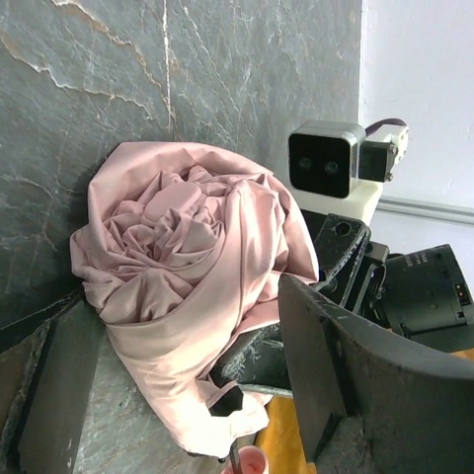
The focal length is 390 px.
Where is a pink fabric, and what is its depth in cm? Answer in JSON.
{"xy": [187, 244], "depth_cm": 12.9}
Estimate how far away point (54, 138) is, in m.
0.119
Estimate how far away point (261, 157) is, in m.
0.281
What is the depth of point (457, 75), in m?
0.565
